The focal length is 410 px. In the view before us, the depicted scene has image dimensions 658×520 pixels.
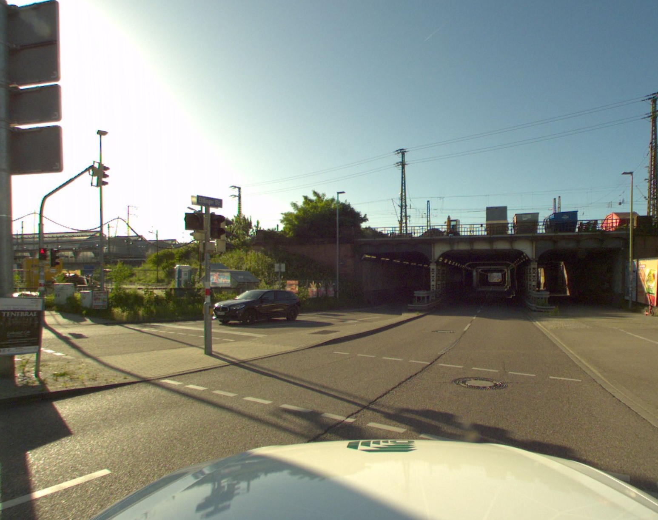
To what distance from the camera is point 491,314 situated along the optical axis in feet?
75.3

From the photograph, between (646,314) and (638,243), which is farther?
(638,243)

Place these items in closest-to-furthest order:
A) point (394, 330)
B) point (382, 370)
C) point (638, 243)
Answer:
point (382, 370) < point (394, 330) < point (638, 243)

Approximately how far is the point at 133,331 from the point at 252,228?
146 ft

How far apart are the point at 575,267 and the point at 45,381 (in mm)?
51325

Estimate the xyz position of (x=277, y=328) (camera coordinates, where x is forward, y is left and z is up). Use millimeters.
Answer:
(15984, 1871, -2630)

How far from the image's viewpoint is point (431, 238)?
33.0 metres

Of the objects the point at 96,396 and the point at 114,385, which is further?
the point at 114,385

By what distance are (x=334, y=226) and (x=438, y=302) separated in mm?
11302

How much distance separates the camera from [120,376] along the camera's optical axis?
289 inches

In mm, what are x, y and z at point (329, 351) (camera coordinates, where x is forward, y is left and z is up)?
(9875, -46, -2191)

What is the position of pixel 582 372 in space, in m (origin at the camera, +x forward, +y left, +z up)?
(7.04, -4.69, -2.05)

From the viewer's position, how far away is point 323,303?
29.9m

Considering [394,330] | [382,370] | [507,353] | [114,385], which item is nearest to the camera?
[114,385]

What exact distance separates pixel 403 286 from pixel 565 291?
22263 mm

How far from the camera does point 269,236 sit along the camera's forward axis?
38.6 metres

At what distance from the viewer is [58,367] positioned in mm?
8118

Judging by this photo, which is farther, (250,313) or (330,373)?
(250,313)

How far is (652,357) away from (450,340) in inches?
196

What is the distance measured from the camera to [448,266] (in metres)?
42.4

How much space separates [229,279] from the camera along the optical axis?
1009 inches

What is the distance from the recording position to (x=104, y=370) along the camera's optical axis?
7832 mm

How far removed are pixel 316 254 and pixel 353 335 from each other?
2413cm
